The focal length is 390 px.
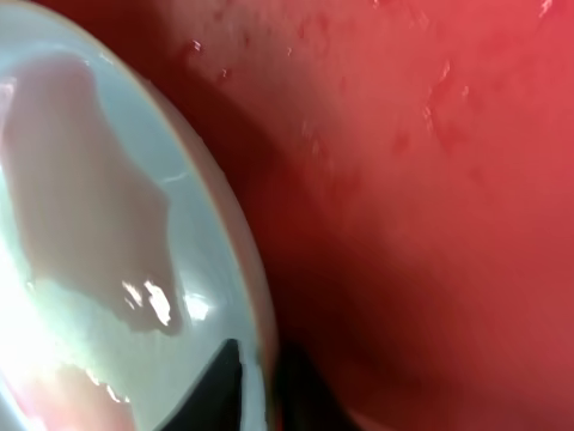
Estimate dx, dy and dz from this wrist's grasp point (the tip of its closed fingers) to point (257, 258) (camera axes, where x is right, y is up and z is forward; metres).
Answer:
(-0.001, 0.024, 0.001)

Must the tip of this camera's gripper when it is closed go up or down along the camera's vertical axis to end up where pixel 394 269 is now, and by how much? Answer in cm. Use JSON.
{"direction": "up", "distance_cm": 2.3}

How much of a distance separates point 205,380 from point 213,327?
33 mm

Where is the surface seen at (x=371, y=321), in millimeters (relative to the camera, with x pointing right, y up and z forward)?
(18, -23, 86)

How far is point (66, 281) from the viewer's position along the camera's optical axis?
12.9 centimetres

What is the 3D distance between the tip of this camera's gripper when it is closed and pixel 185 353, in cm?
2.9

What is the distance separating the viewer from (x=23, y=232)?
134mm

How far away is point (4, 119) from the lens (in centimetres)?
12.6

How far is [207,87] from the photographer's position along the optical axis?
0.094m

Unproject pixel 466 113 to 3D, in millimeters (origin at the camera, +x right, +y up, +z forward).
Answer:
(32, 18, 71)

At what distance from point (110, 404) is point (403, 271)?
0.112 meters

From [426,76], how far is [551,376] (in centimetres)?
5.9

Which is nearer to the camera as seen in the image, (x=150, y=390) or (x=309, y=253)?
(x=309, y=253)

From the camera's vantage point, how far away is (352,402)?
0.092m

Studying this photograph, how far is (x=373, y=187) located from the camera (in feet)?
0.265

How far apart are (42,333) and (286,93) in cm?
12.9

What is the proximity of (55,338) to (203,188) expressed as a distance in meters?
0.094

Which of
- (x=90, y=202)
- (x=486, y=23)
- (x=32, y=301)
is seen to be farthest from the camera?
(x=32, y=301)

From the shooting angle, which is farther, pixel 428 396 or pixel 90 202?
pixel 90 202

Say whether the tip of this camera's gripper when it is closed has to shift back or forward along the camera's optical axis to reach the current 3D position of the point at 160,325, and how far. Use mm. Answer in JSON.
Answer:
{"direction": "forward", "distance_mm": 18}

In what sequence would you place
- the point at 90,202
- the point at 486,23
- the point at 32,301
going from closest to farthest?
the point at 486,23, the point at 90,202, the point at 32,301

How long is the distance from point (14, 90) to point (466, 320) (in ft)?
0.476

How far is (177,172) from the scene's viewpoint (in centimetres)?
9.9

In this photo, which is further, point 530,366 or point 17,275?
point 17,275

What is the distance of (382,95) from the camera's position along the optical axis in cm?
7.7

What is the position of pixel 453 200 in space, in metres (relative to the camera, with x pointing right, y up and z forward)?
(0.031, 0.003, 0.075)

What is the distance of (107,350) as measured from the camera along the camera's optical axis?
0.415ft
